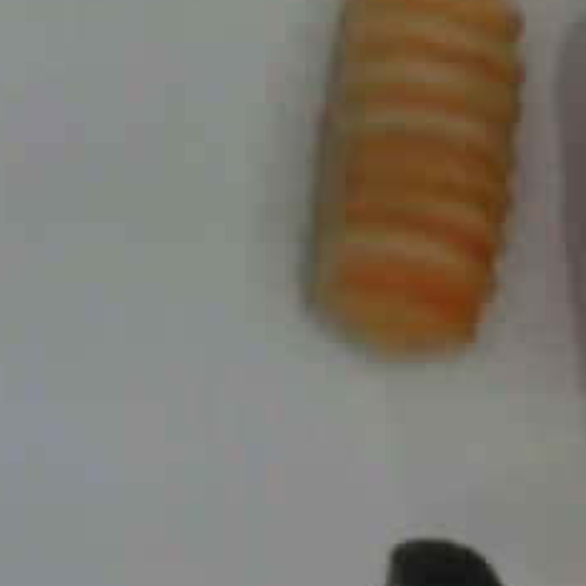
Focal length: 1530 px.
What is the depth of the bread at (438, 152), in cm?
49.7
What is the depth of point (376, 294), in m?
0.478
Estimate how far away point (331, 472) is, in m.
0.492
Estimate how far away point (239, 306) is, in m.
0.513
